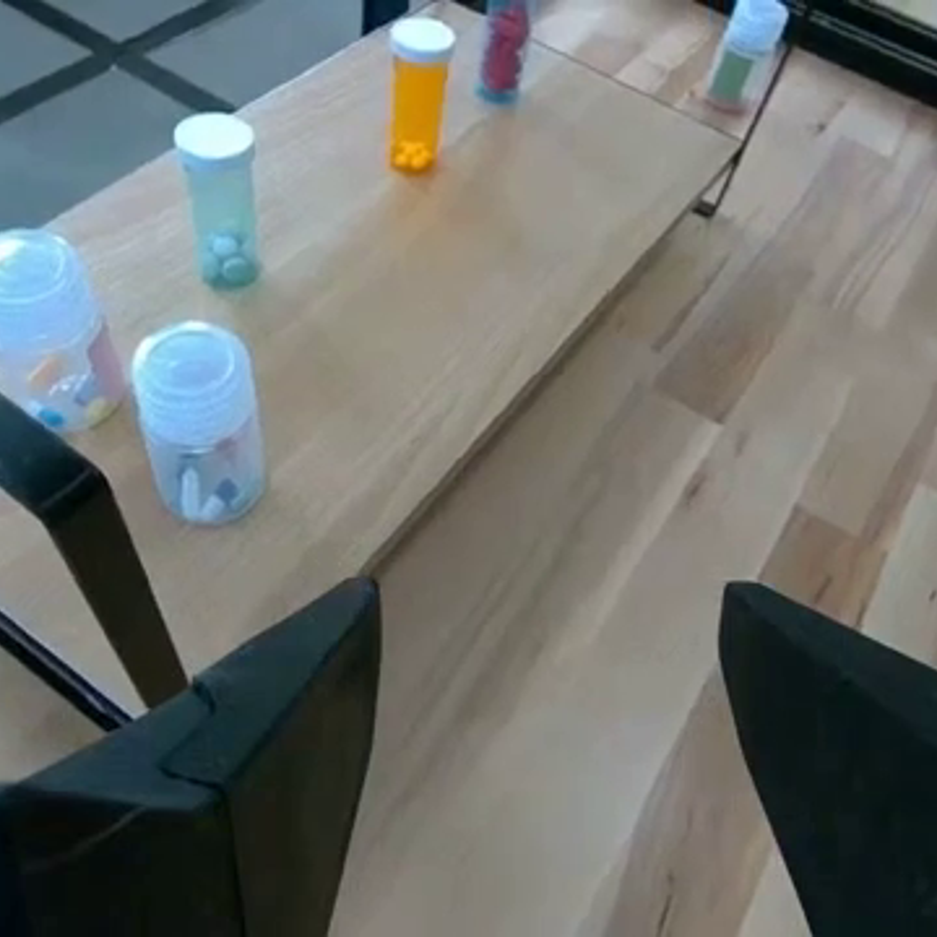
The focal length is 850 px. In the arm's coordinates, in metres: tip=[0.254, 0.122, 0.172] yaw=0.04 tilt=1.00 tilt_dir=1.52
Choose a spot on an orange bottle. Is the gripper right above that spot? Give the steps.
Orange bottle: pixel (422, 40)
Where the gripper would land: (441, 897)
Error right in the image ≈ -0.027 m
Error up in the image ≈ 0.299 m
Image right, in the arm's axes = (cos(yaw), sin(yaw)) = (cos(0.04), sin(0.04)) = (0.999, 0.040)
Image up, in the arm's axes = (-sin(yaw), cos(yaw)) = (-0.040, 0.999)
Move = error right × image right + error up × image up = -0.027 × (0.999, 0.040) + 0.299 × (-0.040, 0.999) = (-0.039, 0.298) m
Target = tip + move = (0.254, 0.122) + (-0.039, 0.298) = (0.215, 0.420) m
Distance to move = √((-0.039)² + 0.298²) = 0.301 m
Lined up (within 0.02 m)? 0.301 ≥ 0.02, so no
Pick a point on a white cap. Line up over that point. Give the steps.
White cap: pixel (214, 134)
Where the gripper would land: (441, 897)
Error right in the image ≈ -0.095 m
Error up in the image ≈ 0.214 m
Image right, in the arm's axes = (cos(yaw), sin(yaw)) = (cos(0.04), sin(0.04)) = (0.999, 0.040)
Image up, in the arm's axes = (-sin(yaw), cos(yaw)) = (-0.040, 0.999)
Move = error right × image right + error up × image up = -0.095 × (0.999, 0.040) + 0.214 × (-0.040, 0.999) = (-0.103, 0.210) m
Target = tip + move = (0.254, 0.122) + (-0.103, 0.210) = (0.151, 0.332) m
Distance to move = √((-0.103)² + 0.210²) = 0.234 m
Lined up before moving (within 0.02 m)? 0.234 ≥ 0.02, so no
